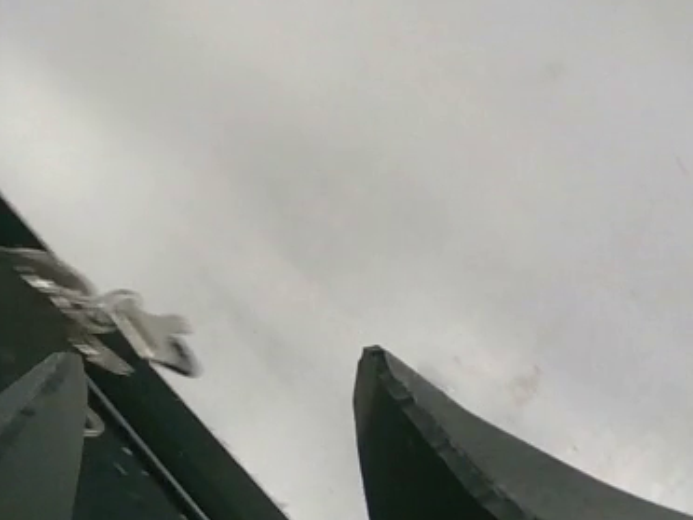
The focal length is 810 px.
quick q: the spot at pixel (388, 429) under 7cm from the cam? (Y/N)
N

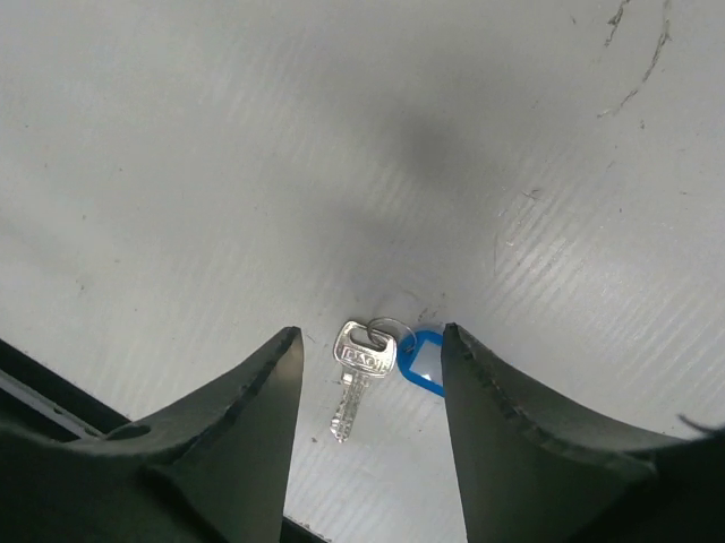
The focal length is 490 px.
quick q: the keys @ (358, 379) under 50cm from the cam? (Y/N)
Y

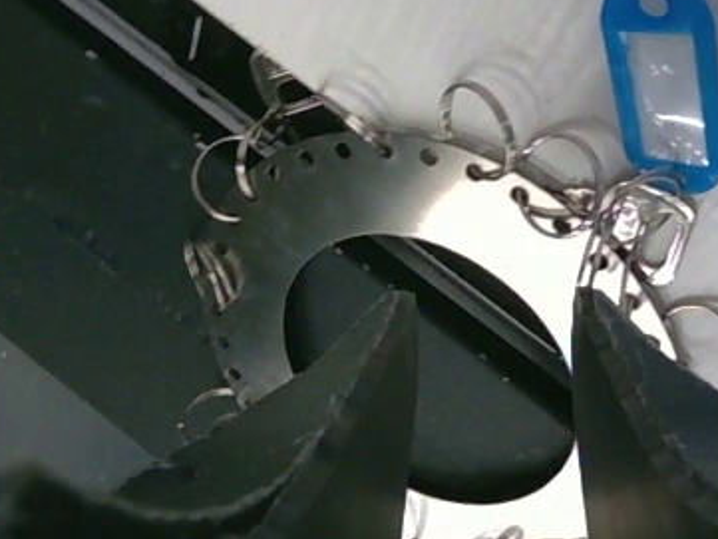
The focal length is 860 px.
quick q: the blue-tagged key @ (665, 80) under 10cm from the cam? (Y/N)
N

